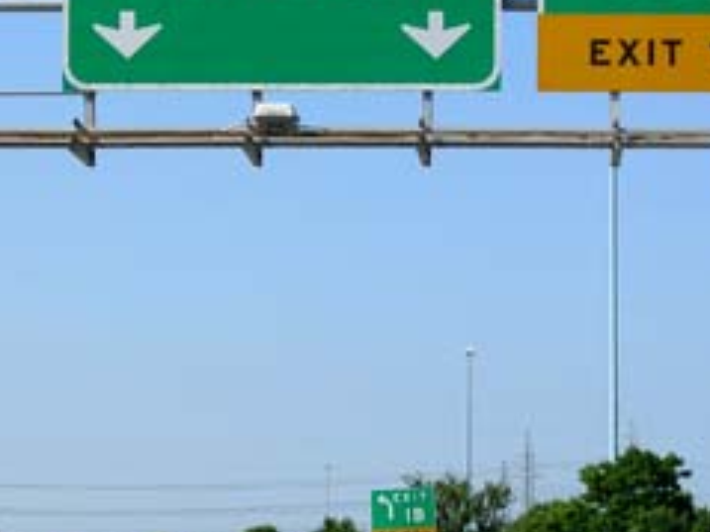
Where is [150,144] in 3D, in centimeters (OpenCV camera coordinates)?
(-228, -136, 2863)

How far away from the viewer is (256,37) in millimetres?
27642

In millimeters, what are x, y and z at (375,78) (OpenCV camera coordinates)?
(221, -2000, 27587)

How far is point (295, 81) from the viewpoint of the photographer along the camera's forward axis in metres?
27.6

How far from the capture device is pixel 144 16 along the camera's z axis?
91.3ft

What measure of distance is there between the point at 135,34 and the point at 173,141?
1385mm

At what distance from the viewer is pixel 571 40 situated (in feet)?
90.4

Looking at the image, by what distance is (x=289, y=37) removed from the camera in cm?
2763

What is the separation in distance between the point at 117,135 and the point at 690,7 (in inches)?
252

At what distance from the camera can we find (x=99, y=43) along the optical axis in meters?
27.9

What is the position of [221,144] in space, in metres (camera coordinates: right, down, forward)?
(-1.49, -1.36, 28.69)

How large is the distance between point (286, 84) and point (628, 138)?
3743 mm

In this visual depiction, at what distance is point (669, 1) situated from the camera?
2751 cm

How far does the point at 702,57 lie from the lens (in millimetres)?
27537

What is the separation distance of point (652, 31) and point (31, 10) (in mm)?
6764

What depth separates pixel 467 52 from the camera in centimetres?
2769
